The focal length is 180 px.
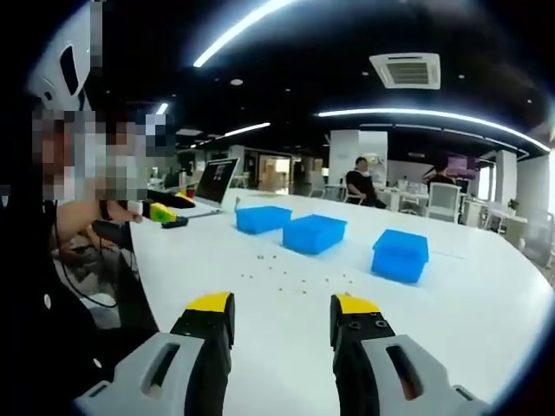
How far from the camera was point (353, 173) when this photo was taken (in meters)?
2.764

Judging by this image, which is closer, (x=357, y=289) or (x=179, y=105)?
(x=357, y=289)

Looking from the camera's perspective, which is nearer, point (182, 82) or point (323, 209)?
point (323, 209)

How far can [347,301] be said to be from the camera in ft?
0.299

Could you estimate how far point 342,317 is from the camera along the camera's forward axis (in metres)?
0.078

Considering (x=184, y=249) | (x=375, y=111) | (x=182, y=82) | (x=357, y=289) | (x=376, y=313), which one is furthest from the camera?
(x=375, y=111)

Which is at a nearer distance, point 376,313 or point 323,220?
point 376,313

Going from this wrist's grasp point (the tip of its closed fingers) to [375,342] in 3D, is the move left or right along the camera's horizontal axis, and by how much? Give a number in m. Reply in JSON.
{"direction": "right", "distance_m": 0.026}

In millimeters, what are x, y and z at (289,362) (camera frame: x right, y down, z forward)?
(8, 159, 142)

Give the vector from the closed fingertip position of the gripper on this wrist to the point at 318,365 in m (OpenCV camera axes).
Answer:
(0.027, 0.106, 0.009)

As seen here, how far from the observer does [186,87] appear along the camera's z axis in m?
2.458

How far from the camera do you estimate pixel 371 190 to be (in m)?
2.649

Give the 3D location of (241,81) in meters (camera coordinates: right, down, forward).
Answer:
(-0.689, -2.232, 2.527)

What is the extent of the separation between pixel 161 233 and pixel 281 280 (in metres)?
0.412

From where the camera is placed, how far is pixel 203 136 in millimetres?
4550

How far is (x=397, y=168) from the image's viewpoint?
4146 millimetres

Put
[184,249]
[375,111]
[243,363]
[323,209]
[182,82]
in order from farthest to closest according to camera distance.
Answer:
[375,111] → [182,82] → [323,209] → [184,249] → [243,363]

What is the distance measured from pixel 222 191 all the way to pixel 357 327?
2.580 ft

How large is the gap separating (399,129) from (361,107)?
181.0 centimetres

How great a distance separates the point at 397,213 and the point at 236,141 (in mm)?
4665

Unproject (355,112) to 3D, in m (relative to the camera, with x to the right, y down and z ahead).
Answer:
(1.542, -2.035, 3.176)

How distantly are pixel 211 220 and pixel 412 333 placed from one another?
0.681m

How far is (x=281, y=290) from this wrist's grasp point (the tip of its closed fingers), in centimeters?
16.6

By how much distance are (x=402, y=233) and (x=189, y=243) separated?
0.557 meters

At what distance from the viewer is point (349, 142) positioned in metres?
4.417

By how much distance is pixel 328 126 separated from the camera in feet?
14.717

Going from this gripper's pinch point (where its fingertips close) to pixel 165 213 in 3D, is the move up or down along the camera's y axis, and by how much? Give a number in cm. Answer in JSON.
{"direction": "up", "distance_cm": 5.0}
